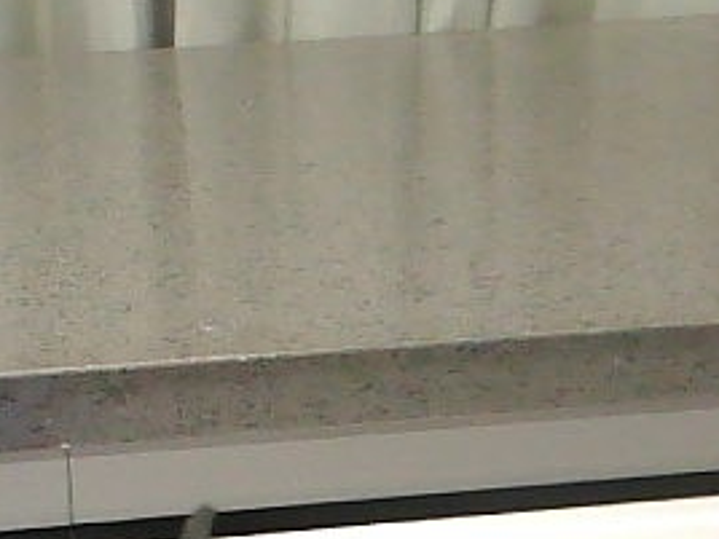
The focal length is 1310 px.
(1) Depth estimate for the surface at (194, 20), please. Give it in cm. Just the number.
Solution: 113.0
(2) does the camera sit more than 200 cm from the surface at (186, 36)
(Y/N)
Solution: N
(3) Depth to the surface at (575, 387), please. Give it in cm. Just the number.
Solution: 61.8
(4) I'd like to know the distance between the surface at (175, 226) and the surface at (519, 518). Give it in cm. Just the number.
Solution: 25.2
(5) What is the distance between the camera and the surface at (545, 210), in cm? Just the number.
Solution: 76.1
